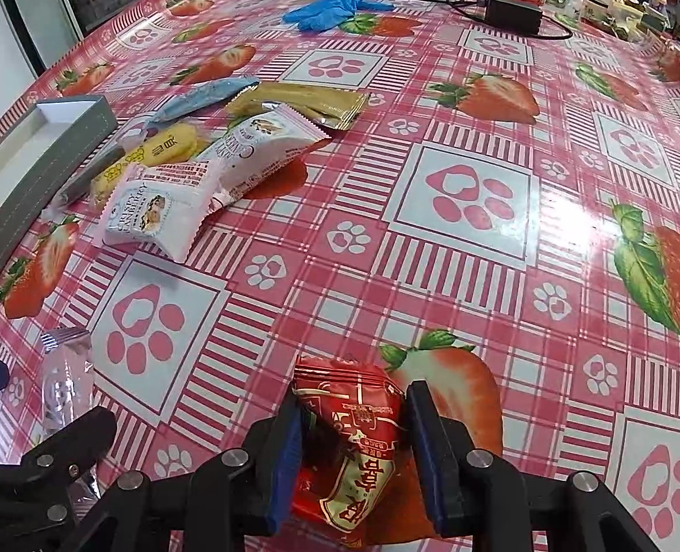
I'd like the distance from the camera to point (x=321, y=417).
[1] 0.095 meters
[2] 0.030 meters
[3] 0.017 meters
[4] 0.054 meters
1
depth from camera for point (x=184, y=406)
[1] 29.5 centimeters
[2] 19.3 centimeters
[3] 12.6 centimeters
3
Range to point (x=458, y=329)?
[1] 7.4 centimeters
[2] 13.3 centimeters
2
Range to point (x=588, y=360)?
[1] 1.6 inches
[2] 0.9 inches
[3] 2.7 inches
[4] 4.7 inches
4
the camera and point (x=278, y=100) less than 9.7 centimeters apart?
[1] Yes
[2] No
2
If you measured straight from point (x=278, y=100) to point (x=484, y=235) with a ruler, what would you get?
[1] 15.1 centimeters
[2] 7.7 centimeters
1
